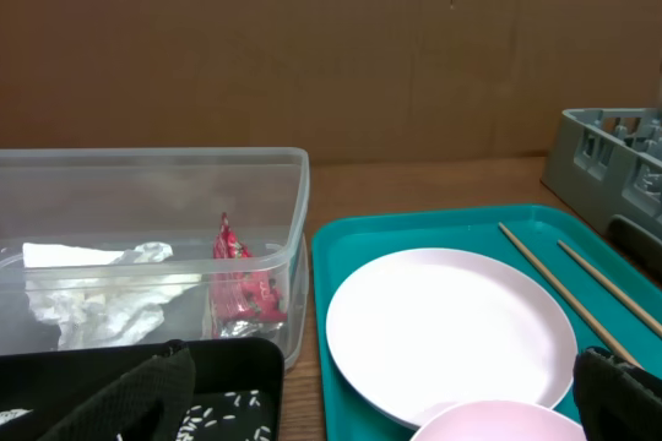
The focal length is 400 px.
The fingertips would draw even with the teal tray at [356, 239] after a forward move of 30.7 centimeters.
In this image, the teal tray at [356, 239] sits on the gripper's left.
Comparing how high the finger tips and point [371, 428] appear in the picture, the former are higher.
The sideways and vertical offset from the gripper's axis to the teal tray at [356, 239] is 3.2 centimeters left and 13.4 centimeters down.
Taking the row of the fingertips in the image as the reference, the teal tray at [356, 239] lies above it.
